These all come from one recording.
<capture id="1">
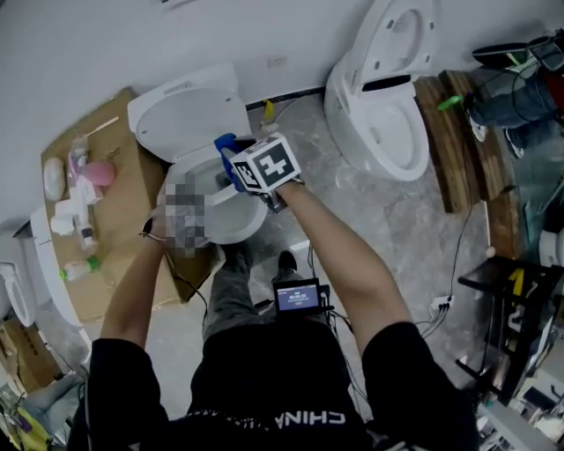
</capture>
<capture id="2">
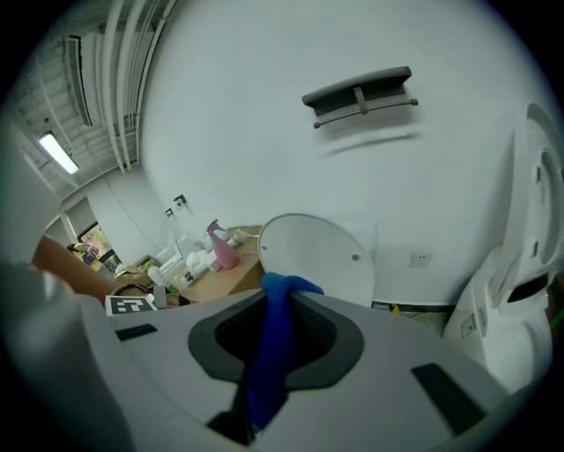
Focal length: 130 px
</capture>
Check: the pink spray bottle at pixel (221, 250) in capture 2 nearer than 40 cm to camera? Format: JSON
{"estimate": false}
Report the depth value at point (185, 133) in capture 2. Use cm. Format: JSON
{"estimate_cm": 72.7}
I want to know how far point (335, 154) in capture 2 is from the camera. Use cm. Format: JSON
{"estimate_cm": 40.4}
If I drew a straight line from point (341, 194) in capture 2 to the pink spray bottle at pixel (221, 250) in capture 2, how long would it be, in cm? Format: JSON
{"estimate_cm": 52.3}
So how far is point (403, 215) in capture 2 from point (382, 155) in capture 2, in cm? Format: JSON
{"estimate_cm": 21.9}
